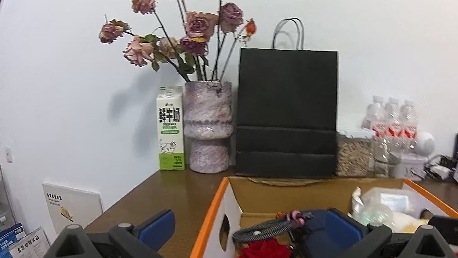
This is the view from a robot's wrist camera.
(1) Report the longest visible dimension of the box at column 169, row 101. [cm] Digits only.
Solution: 23.3
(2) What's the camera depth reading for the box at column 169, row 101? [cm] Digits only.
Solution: 60.4
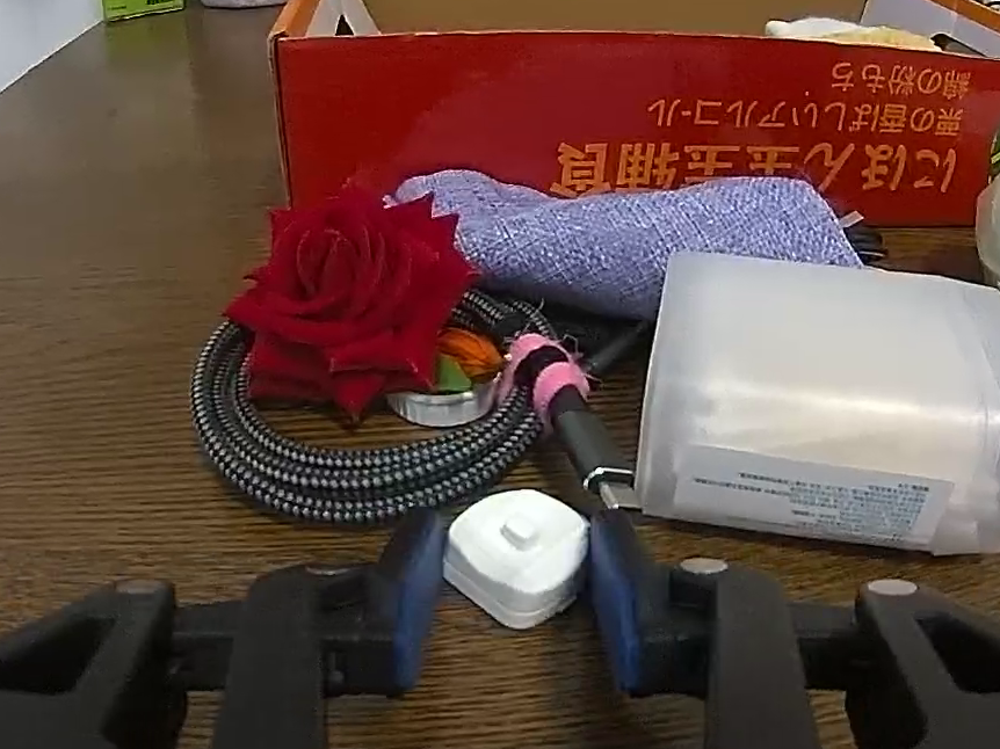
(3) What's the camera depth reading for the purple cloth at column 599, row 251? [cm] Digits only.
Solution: 21.7
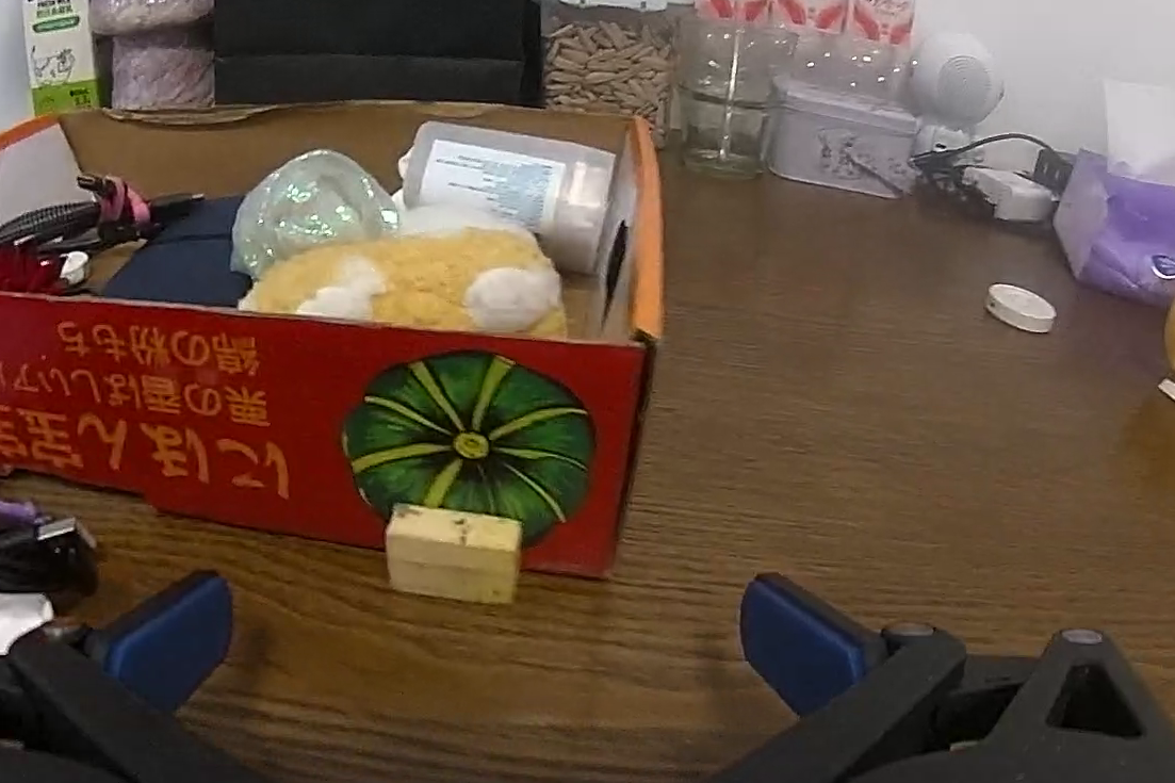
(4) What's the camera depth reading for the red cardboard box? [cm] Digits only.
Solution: 19.1
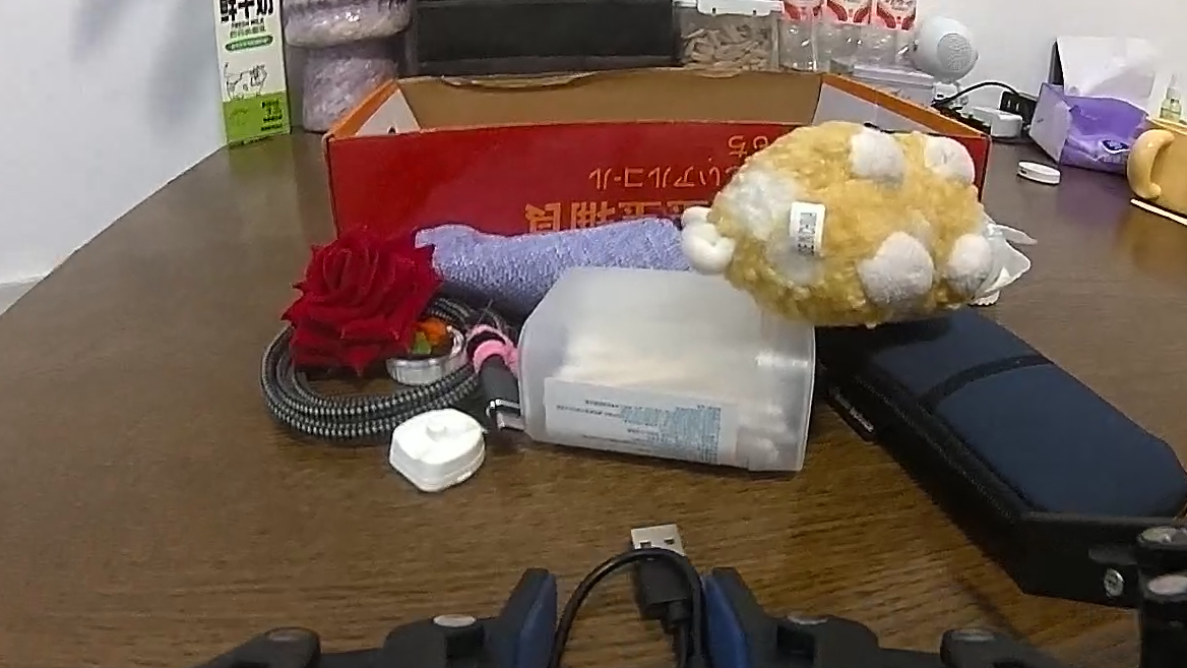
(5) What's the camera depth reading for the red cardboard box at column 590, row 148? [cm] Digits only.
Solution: 32.4
